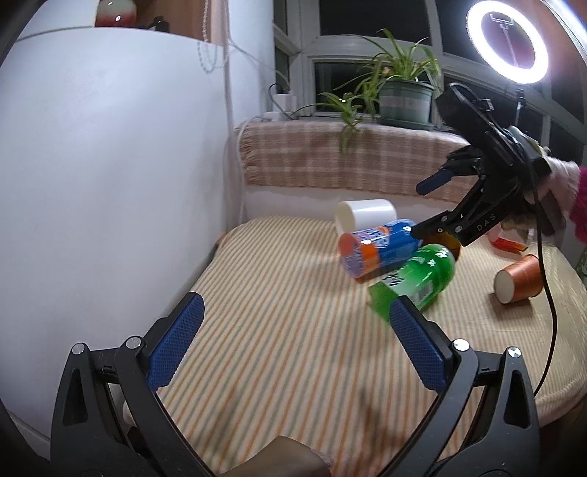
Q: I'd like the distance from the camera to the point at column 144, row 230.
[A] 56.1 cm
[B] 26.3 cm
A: B
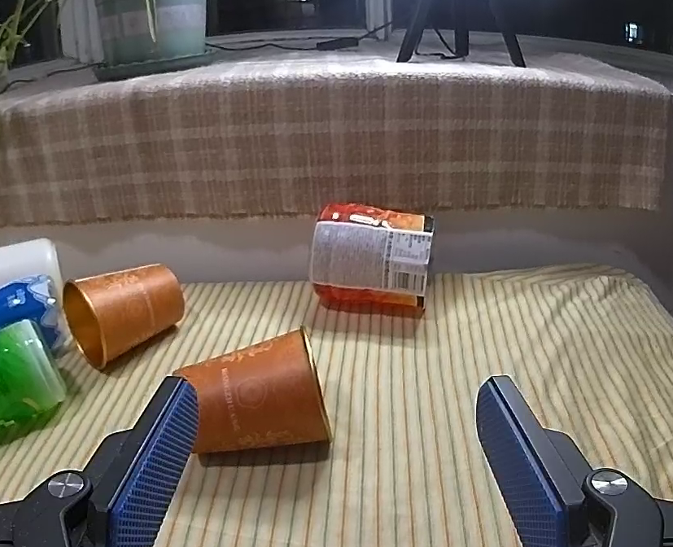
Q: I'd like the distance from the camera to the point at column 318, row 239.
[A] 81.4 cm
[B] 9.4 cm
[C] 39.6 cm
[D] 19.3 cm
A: C
